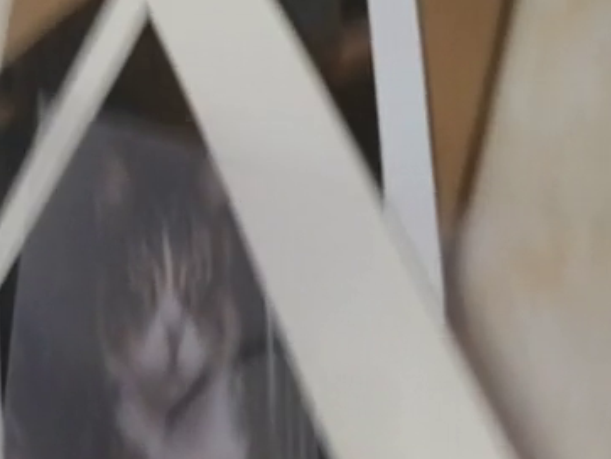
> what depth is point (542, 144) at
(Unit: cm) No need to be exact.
The depth is 19 cm.
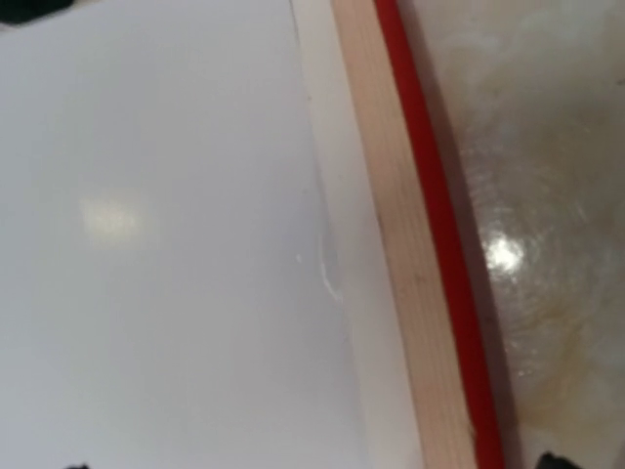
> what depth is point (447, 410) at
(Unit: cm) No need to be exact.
The depth is 13 cm.
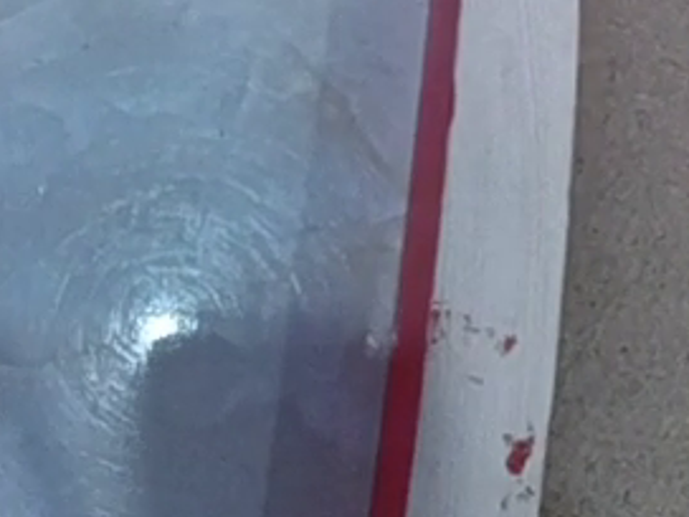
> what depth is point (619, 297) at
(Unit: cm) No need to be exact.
The depth is 11 cm.
